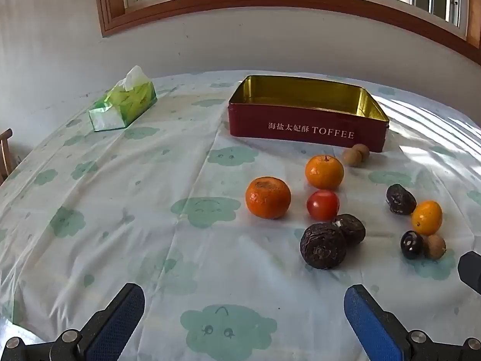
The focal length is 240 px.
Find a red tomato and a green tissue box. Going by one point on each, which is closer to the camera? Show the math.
Red tomato: at (322, 205), depth ≈ 20.5 cm
Green tissue box: at (124, 104), depth ≈ 37.7 cm
Comparison: 20.5 < 37.7
Closer: red tomato
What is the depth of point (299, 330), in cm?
15.3
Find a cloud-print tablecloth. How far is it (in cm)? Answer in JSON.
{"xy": [166, 225], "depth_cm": 22.5}
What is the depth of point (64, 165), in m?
0.331
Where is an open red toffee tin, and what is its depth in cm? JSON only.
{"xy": [307, 129], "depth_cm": 30.0}
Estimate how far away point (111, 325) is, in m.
0.072
